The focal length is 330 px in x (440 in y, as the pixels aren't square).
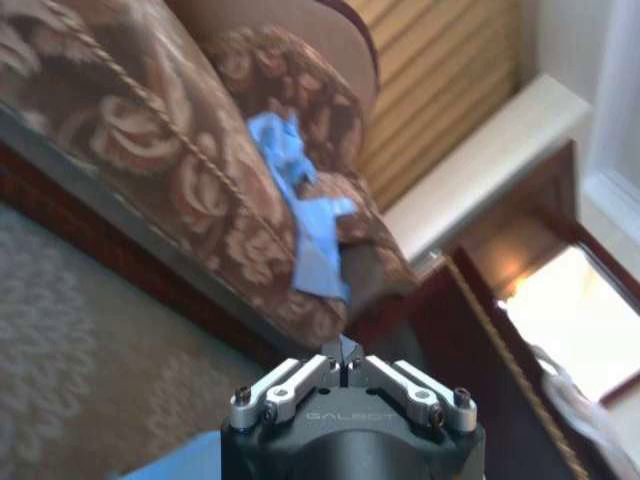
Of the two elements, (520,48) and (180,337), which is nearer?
(180,337)

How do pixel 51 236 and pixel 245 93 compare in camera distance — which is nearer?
pixel 51 236

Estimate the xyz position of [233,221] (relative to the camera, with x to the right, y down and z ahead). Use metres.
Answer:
(-0.224, -0.039, 0.800)

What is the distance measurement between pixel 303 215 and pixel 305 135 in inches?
13.76

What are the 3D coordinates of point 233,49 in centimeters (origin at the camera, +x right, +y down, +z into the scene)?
(-34.2, -54.4, 121.6)

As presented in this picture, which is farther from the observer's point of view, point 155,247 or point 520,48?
point 520,48

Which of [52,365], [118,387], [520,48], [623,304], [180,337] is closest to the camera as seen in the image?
[52,365]

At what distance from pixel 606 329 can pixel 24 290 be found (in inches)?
136.08

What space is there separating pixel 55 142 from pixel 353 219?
103.0 centimetres

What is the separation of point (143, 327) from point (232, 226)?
1.289ft

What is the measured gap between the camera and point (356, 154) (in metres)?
1.785

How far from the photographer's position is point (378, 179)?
331.9 centimetres

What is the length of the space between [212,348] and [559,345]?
9.228 feet

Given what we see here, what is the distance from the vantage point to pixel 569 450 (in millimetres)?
518

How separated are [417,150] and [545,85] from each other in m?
1.106

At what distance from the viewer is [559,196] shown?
2570 millimetres

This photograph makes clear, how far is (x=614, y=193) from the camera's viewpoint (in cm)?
276.9

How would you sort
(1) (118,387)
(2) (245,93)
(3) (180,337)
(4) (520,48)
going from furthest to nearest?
(4) (520,48) > (2) (245,93) > (3) (180,337) > (1) (118,387)

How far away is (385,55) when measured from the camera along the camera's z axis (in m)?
2.587

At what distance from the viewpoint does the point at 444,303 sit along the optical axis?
27.51 inches

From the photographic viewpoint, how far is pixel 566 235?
2842 millimetres

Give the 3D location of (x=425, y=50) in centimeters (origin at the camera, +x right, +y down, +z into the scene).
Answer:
(83.9, -119.9, 269.5)

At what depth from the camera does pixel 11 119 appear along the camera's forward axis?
58.6 cm
